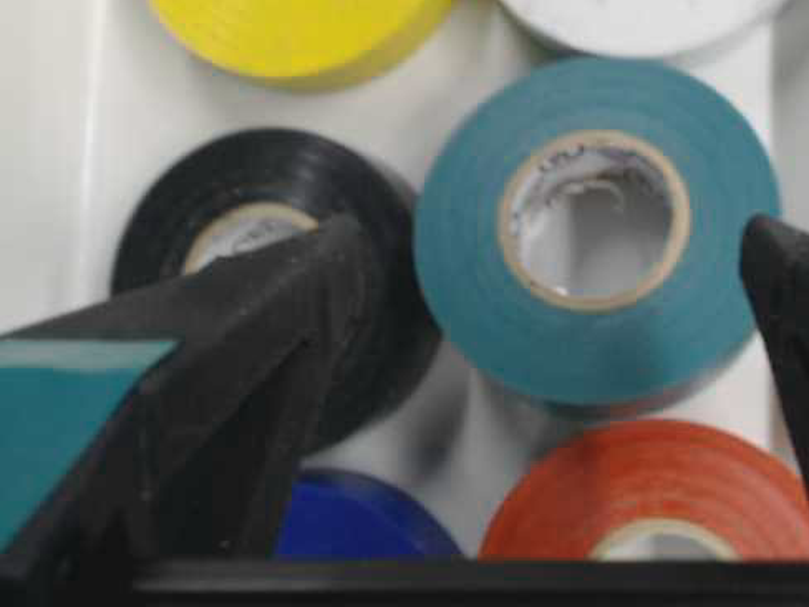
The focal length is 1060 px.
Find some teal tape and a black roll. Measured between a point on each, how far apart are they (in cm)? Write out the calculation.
Teal tape: at (597, 344), depth: about 20.7 cm
Black roll: at (217, 184), depth: about 22.1 cm
Gap across the image: about 8.5 cm
Depth gap = 22.1 - 20.7 = 1.4 cm
Total distance = sqrt(gap across the image^2 + depth gap^2) = sqrt(8.5^2 + 1.4^2) = 8.6 cm
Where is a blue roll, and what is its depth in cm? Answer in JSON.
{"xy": [357, 526], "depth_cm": 21.2}
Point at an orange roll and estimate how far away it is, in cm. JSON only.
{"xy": [663, 493], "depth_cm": 20.2}
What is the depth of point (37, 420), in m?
0.09
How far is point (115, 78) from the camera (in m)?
0.25
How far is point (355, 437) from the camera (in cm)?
23.2
